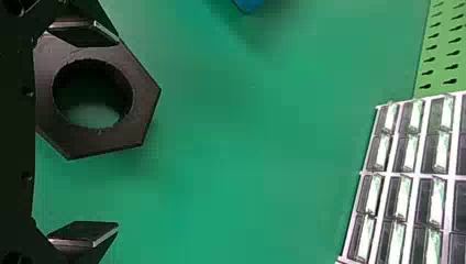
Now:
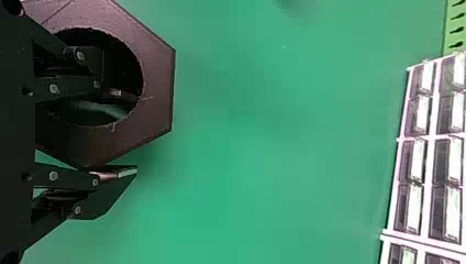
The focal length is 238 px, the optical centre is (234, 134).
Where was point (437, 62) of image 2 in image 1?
[400, 104]
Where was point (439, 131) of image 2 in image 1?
[394, 169]
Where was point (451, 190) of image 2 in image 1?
[396, 226]
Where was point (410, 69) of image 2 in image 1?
[378, 108]
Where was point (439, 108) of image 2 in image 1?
[396, 147]
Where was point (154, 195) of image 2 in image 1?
[117, 218]
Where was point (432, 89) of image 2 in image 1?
[393, 129]
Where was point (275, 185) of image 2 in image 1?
[232, 212]
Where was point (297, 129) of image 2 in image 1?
[258, 162]
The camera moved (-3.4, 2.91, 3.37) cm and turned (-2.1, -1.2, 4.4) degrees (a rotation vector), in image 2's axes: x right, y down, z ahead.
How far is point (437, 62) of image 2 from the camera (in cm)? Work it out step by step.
Same point in image 1: (400, 104)
Lens distortion: small
With the camera's turn undone = (400, 104) rotated by (2.1, 1.2, -4.4) degrees = (405, 81)
Parallax in x = 405 - 437 = -32 px
Pixels from centre = 405 - 234 = 171 px
Depth = (focal length × move right - pixels from centre × move ahead) / parallax = (238 × (-3.4) - 171 × 3.37) / (-32) = (-809.2 - 576.27) / (-32) = -1385.47 / (-32) = 43.3 cm
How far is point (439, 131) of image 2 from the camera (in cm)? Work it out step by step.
Same point in image 1: (394, 169)
Lens distortion: small
With the camera's turn undone = (394, 169) rotated by (2.1, 1.2, -4.4) degrees = (403, 148)
Parallax in x = 403 - 439 = -36 px
Pixels from centre = 403 - 234 = 169 px
Depth = (focal length × move right - pixels from centre × move ahead) / parallax = (238 × (-3.4) - 169 × 3.37) / (-36) = (-809.2 - 569.53) / (-36) = -1378.73 / (-36) = 38.3 cm
